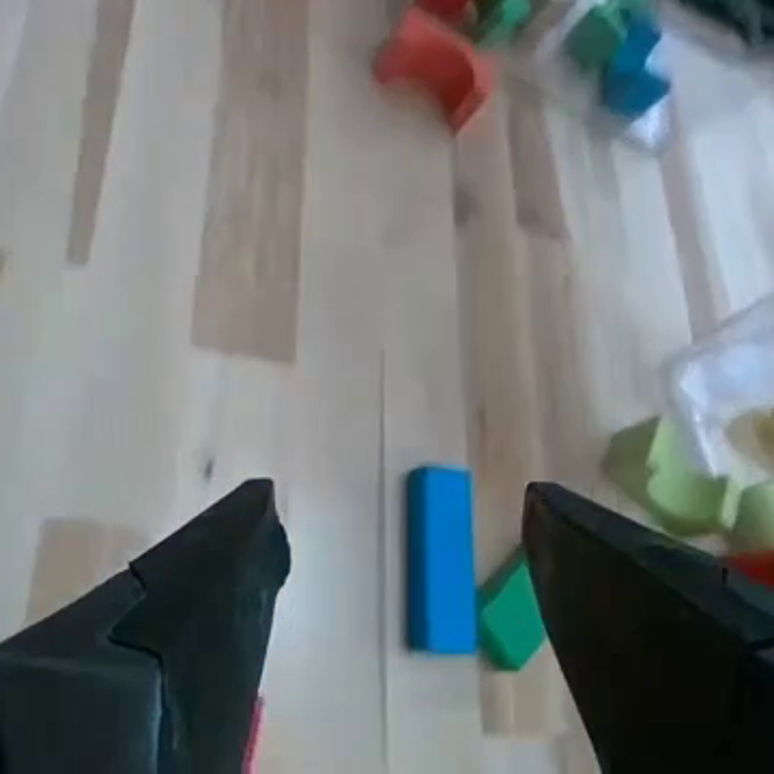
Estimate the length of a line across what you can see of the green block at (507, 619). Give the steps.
Real size ≈ 4.2 cm
Edges: (497, 568), (517, 669)
Size in pixels = √((517 - 497)² + (669 - 568)²) = 103 px
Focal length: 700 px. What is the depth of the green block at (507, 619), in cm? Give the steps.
Distance = focal length × real size / size in pixels = 700 × 4.2 / 103 = 28.5 cm
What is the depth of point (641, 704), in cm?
7.4
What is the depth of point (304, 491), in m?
0.282
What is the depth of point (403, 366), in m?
0.326
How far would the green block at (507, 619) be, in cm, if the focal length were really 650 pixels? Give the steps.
Distance = focal length × real size / size in pixels = 650 × 4.2 / 103 = 26.5 cm
